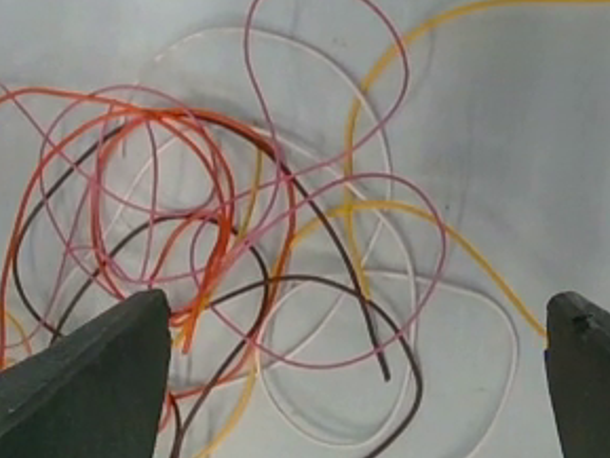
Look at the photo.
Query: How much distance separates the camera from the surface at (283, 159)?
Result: 29.2 centimetres
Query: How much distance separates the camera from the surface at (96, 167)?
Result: 32.2 centimetres
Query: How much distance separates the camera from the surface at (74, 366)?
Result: 10.7 centimetres
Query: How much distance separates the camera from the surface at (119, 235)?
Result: 32.3 centimetres
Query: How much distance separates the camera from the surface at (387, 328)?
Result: 28.6 centimetres
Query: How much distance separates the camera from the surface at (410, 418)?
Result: 28.7 centimetres
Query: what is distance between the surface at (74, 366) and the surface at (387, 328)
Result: 18.9 centimetres
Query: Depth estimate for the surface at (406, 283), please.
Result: 28.2 centimetres
